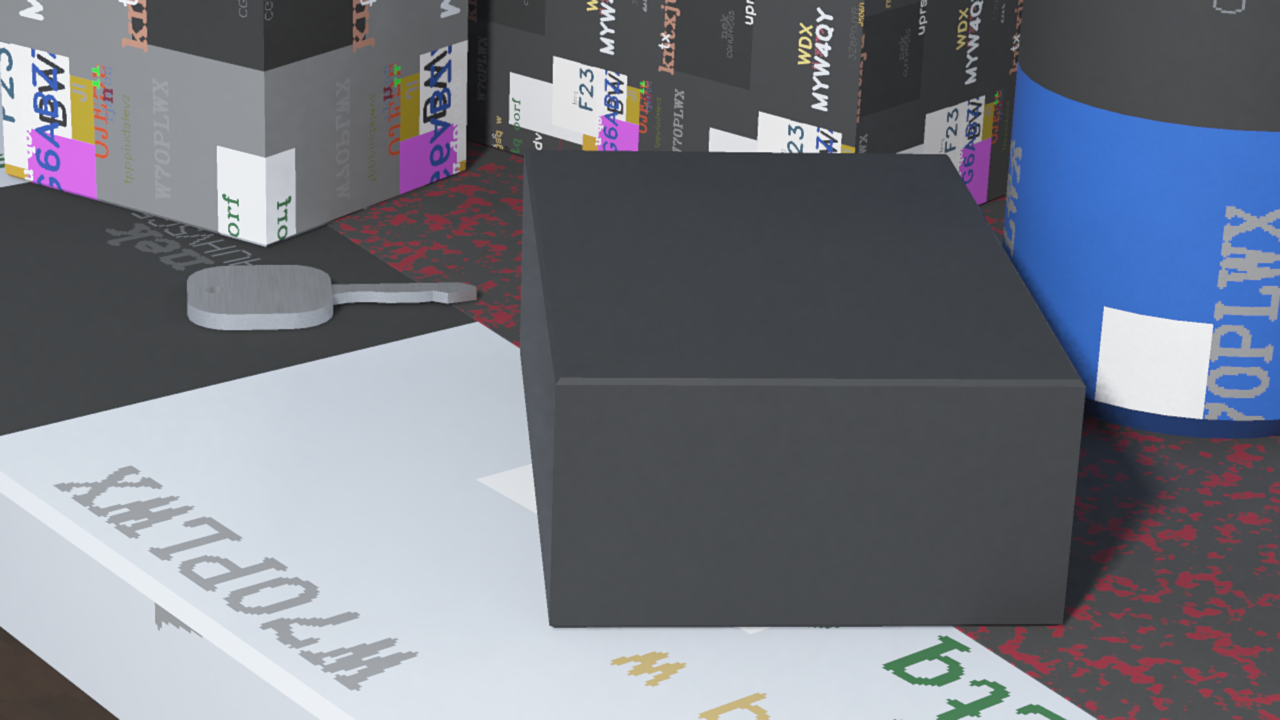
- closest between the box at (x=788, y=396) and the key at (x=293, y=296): the box
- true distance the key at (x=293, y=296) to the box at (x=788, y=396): 6 inches
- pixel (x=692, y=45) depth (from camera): 24 inches
